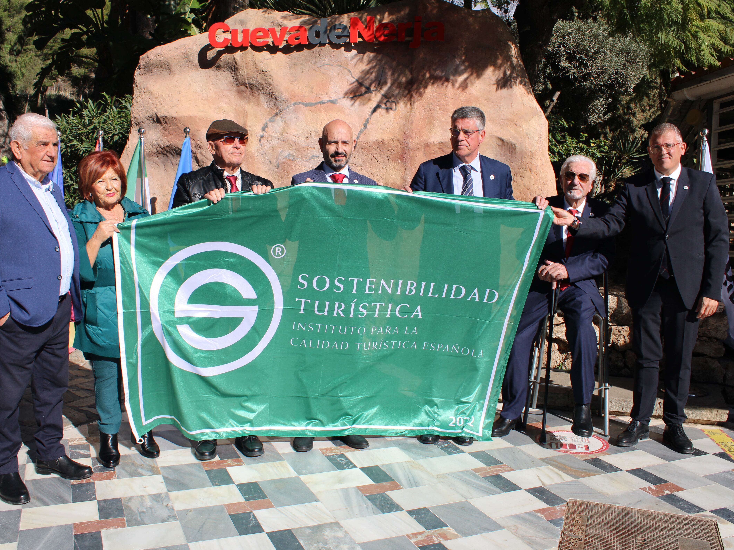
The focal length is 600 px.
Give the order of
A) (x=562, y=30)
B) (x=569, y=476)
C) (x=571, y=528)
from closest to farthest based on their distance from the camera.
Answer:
1. (x=571, y=528)
2. (x=569, y=476)
3. (x=562, y=30)

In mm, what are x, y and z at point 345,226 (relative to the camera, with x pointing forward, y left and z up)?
(3557, 128, 288)

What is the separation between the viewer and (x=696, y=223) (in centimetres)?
411

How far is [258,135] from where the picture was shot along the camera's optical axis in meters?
7.54

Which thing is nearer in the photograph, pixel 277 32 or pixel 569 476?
pixel 569 476

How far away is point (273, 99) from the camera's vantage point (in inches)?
298

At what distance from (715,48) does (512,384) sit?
607cm

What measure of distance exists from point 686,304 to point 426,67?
14.8 feet

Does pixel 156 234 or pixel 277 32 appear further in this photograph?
pixel 277 32

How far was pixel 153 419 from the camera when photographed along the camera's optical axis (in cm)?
350

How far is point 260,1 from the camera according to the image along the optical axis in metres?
9.06

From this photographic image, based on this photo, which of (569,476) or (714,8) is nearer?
(569,476)

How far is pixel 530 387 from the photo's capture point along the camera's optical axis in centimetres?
452

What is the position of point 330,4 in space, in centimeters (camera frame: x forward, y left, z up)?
(793, 48, 356)

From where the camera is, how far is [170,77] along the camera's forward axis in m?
7.81

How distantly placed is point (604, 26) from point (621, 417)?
8423mm

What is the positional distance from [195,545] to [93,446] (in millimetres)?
1455

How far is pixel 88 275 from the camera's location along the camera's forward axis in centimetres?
337

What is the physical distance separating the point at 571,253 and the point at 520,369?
902 mm

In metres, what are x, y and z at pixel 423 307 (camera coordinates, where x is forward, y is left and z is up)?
(3.70, -0.34, -0.20)

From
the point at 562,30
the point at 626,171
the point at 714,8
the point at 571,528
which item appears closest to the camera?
the point at 571,528

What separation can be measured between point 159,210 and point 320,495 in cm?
539

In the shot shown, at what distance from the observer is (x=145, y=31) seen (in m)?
16.3
